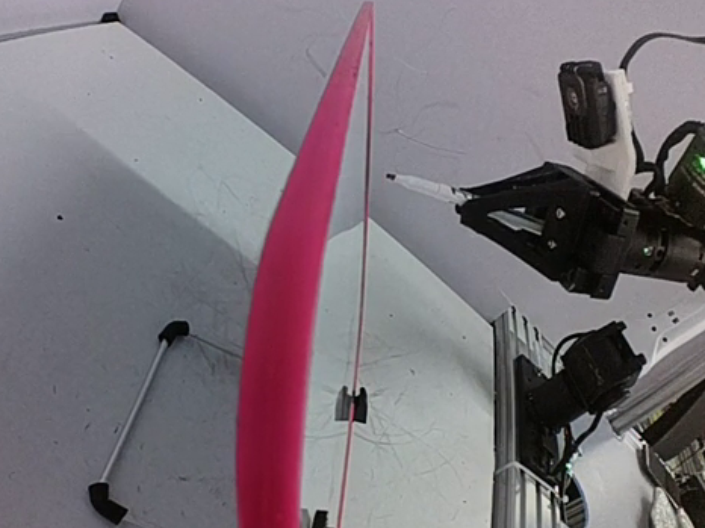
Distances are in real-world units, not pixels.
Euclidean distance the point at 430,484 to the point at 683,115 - 574 mm
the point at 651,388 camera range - 706 mm
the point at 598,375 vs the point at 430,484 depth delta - 101 mm
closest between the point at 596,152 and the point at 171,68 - the point at 596,152
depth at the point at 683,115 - 589 mm
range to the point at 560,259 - 323 mm
